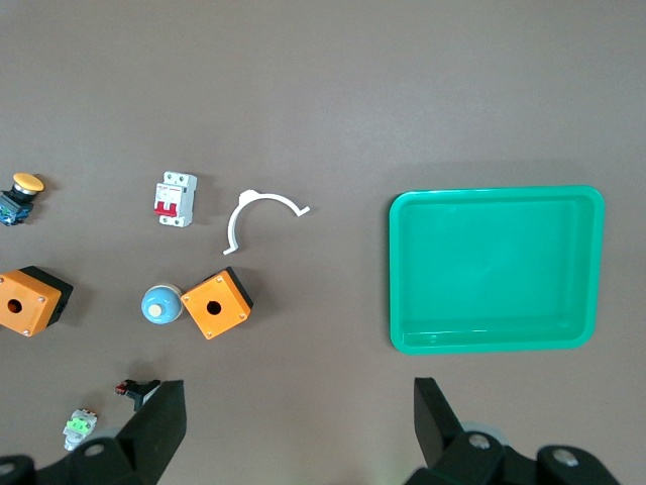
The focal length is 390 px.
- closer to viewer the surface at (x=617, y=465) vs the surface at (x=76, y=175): The surface at (x=76, y=175).
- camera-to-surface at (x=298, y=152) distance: 601 mm.
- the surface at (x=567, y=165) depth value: 608 mm.
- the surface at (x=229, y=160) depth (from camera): 603 mm.
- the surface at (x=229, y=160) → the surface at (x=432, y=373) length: 488 mm.
